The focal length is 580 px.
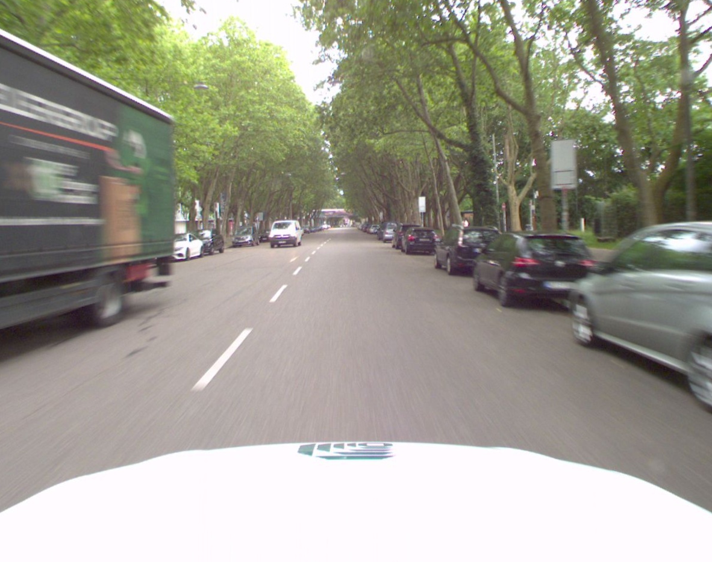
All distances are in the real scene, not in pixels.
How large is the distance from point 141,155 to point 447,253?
1074cm

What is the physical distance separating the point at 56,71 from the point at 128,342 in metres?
3.70

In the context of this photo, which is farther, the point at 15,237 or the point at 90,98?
the point at 90,98

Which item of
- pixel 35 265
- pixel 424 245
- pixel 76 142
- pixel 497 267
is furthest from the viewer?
pixel 424 245

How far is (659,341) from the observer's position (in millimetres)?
5911

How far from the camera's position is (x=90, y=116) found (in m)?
8.36

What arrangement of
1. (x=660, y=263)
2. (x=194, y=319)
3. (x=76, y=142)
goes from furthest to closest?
(x=194, y=319), (x=76, y=142), (x=660, y=263)

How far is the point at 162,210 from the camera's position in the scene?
11.3 meters

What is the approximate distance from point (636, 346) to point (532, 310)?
421 centimetres

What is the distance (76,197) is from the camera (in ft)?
26.5

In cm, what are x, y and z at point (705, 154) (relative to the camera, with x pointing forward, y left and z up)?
(2470, -1472, 531)

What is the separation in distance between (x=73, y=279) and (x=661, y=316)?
7527mm

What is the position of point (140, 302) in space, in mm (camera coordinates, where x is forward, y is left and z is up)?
(10344, 3838, -374)

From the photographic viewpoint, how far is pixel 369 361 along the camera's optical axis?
21.9 ft

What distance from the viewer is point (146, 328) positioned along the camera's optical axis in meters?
8.80

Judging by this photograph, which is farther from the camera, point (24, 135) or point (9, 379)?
point (24, 135)

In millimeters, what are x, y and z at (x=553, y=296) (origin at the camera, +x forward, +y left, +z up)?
(10930, -3607, -263)

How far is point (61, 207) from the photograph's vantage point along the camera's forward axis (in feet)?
25.0

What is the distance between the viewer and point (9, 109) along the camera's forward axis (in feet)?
21.4

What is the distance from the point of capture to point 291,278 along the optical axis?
16.5m

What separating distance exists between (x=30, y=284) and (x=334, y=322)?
428 centimetres

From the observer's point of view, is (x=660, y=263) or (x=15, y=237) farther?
(x=15, y=237)

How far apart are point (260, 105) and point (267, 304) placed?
138ft
